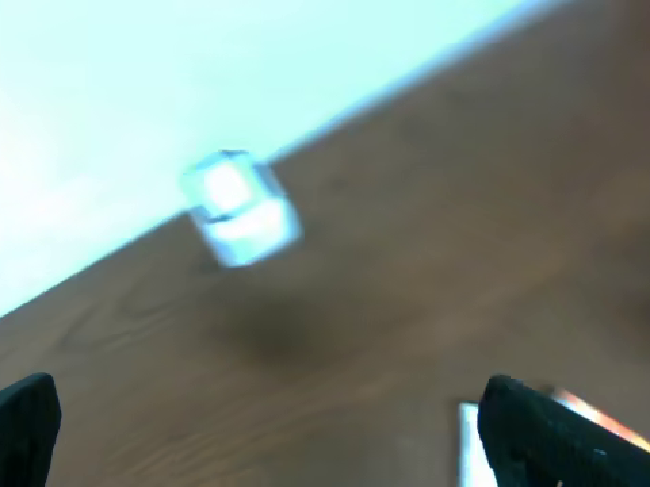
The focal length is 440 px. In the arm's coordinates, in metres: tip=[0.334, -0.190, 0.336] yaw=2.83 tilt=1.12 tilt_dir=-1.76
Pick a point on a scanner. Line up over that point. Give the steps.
Scanner: pixel (239, 222)
Spot straight below the gripper: below the picture
Gap right in the picture ≈ -0.095 m
Gap up in the picture ≈ 0.289 m
Picture right, in the arm's axes = (cos(yaw), sin(yaw)) = (cos(2.83), sin(2.83)) = (-0.952, 0.307)
Picture up, in the arm's axes = (-sin(yaw), cos(yaw)) = (-0.307, -0.952)
Move = gap right × picture right + gap up × picture up = -0.095 × (-0.952, 0.307) + 0.289 × (-0.307, -0.952) = (0.002, -0.304) m
New position = tip + move = (0.334, -0.190) + (0.002, -0.304) = (0.336, -0.494) m
Distance to move = √(0.002² + (-0.304)²) = 0.304 m
Already lined up (within 0.02 m)? 0.304 ≥ 0.02, so no
